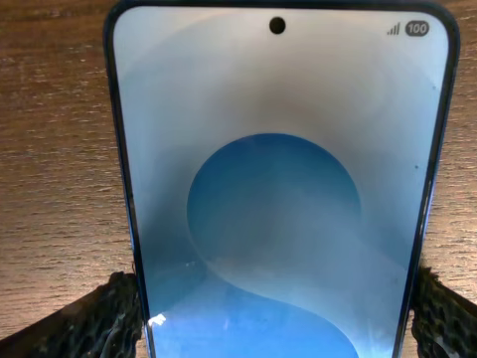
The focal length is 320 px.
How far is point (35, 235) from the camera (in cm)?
9.8
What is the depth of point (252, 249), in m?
0.084
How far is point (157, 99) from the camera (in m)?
0.073
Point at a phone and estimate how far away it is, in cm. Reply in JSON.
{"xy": [281, 95], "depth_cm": 7.2}
